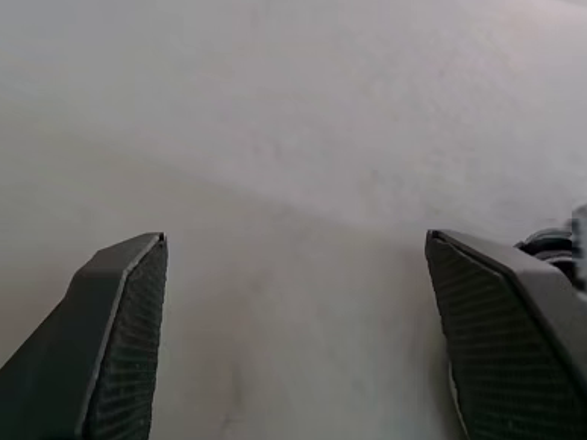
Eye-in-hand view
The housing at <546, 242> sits 14.3 centimeters from the camera.
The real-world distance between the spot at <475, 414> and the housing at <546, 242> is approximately 6.9 centimeters.
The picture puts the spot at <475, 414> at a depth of 8.6 centimeters.
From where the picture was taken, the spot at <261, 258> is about 12.9 centimeters away.
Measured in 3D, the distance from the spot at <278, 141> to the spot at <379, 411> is 7.1 centimeters.
